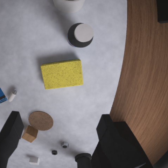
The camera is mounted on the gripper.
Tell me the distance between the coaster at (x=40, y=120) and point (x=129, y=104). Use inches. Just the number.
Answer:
52
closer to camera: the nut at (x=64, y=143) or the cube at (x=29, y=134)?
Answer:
cube
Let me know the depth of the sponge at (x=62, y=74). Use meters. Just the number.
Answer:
0.28
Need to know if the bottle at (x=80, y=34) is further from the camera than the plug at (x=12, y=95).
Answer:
No
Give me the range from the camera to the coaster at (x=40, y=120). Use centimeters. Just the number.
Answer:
35
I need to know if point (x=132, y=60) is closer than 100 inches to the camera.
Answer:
Yes
